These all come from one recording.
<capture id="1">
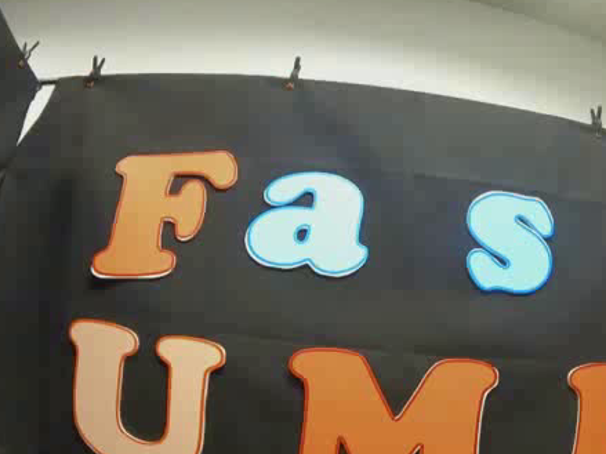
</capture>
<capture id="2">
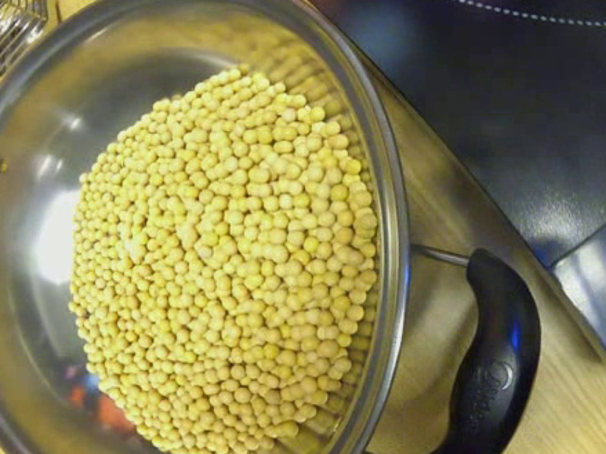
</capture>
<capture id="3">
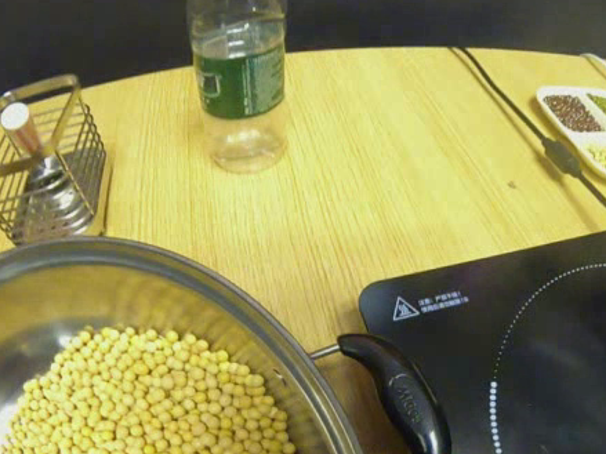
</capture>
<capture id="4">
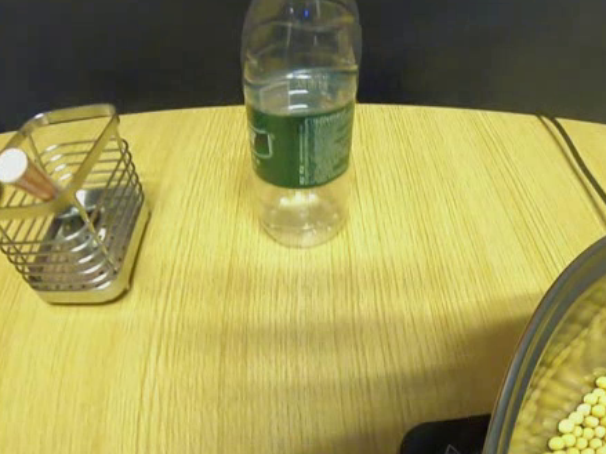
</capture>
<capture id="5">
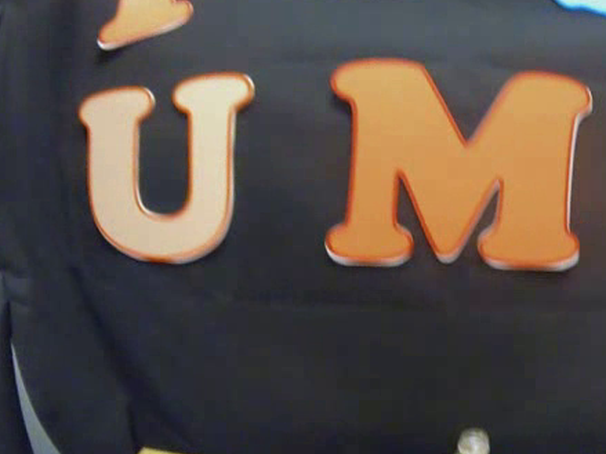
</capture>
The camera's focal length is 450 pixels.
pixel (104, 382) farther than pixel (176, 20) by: 16.9 cm
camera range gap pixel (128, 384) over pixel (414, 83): 22.5 cm
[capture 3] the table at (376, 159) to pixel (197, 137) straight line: 14.7 cm
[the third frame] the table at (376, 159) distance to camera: 33.4 cm
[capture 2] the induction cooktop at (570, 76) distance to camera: 11.7 cm
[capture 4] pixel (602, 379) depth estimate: 16.2 cm
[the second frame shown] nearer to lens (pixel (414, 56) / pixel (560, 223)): pixel (560, 223)
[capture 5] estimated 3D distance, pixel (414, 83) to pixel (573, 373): 45.4 cm
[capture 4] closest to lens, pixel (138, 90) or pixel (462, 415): pixel (462, 415)
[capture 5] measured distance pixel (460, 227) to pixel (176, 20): 48.4 cm
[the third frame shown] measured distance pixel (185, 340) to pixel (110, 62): 43.0 cm
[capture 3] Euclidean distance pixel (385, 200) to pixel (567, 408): 19.6 cm
